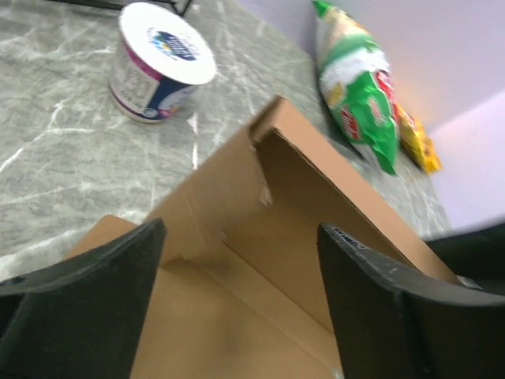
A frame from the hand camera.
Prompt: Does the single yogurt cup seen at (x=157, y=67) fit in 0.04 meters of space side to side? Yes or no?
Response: No

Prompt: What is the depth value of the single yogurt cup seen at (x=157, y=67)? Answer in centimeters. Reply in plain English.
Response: Along the camera's viewing axis, the single yogurt cup seen at (x=157, y=67) is 20.1 centimeters out.

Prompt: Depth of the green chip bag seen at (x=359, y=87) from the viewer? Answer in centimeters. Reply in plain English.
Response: Seen from the camera, the green chip bag seen at (x=359, y=87) lies at a depth of 40.4 centimeters.

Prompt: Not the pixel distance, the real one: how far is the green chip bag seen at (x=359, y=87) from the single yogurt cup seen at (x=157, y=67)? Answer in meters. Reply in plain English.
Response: The single yogurt cup seen at (x=157, y=67) lies at a distance from the green chip bag seen at (x=359, y=87) of about 0.292 meters.

